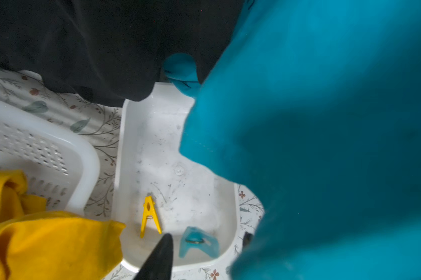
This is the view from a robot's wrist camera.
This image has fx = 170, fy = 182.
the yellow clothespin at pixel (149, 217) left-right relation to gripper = left
